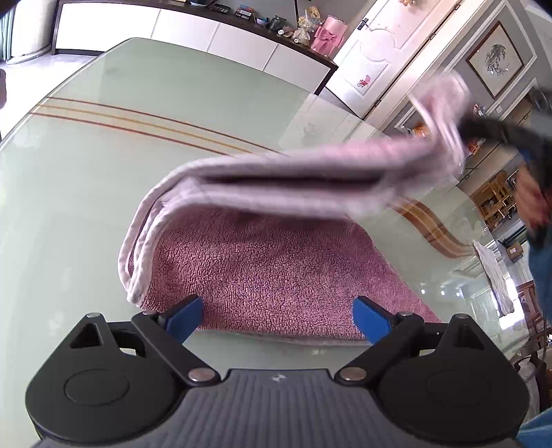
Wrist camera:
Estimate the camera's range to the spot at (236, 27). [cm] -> The depth is 107.9 centimetres.
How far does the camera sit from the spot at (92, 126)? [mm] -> Maybe 194 millimetres.
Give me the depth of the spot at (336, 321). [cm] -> 18.7 centimetres, roughly.
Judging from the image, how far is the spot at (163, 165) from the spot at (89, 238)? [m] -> Roughly 0.098 metres.
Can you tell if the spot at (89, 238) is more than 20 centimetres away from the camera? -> no
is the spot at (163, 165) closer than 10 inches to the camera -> yes
